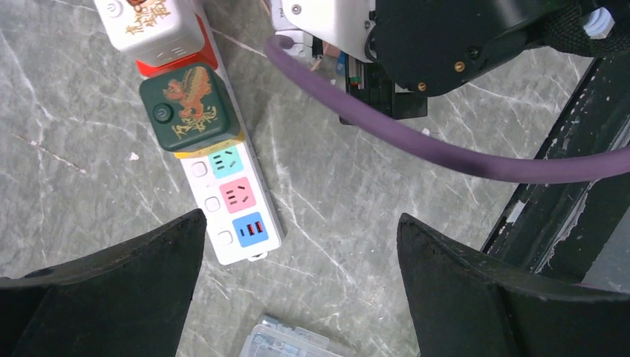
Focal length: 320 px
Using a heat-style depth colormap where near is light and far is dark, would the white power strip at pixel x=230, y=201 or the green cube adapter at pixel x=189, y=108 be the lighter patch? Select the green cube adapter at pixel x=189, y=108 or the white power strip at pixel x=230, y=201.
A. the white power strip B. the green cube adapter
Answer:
B. the green cube adapter
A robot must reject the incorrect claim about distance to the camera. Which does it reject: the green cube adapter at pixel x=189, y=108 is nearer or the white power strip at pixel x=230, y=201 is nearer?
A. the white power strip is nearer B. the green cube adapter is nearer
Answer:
A. the white power strip is nearer
